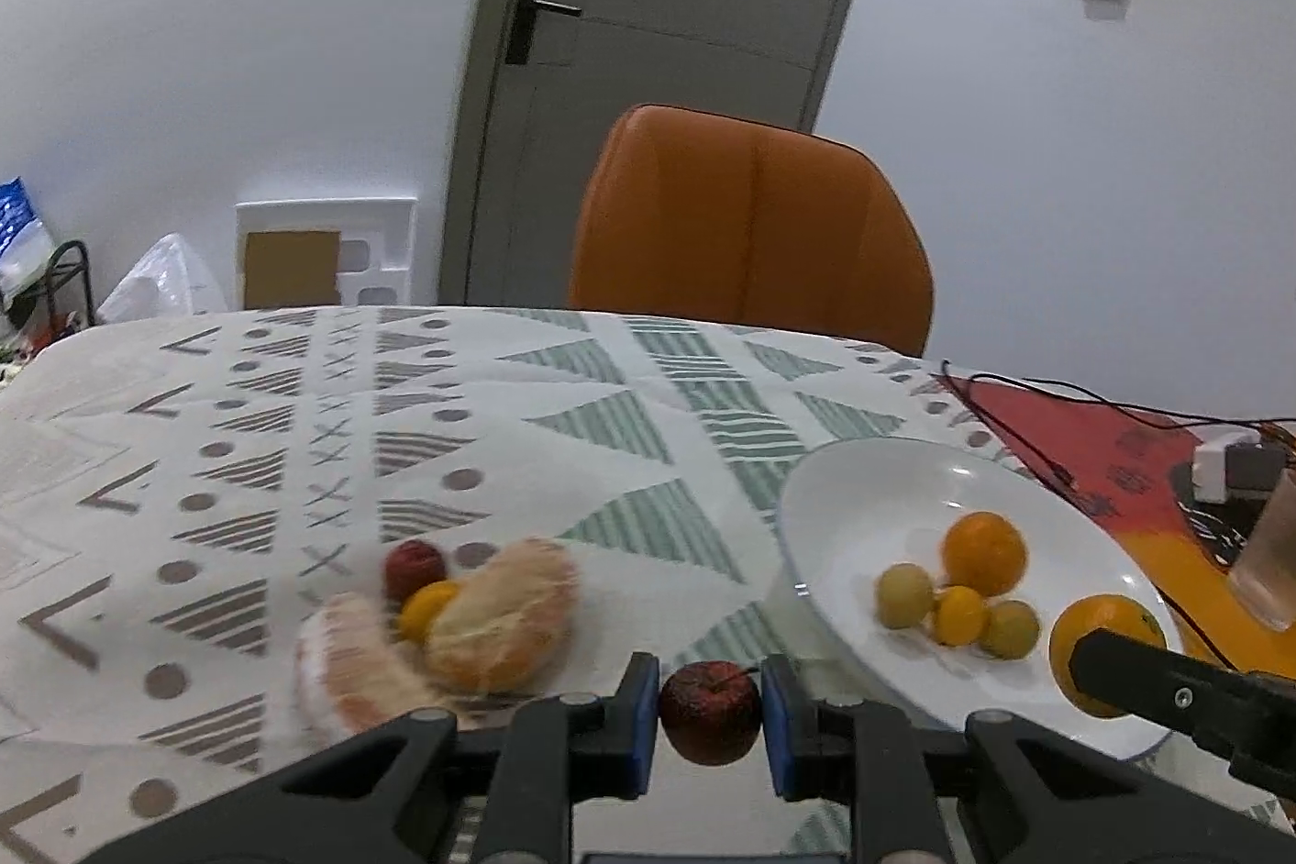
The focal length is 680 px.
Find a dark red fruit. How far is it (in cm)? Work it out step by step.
Pixel: (708, 701)
Edges: (710, 661), (710, 765)
Apparent span = 765 − 661 = 104 px
Actual span ≈ 2.1 cm
Depth = focal length × actual span ÷ apparent span = 680 × 2.1 ÷ 104 = 13.7 cm
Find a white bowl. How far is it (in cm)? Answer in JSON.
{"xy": [866, 506], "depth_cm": 32.9}
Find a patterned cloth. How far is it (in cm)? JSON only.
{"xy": [188, 486], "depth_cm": 24.2}
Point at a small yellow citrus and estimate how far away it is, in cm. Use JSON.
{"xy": [417, 614], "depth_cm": 21.3}
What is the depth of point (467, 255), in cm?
152.2
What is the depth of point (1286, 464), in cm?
46.6
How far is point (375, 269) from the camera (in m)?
1.431
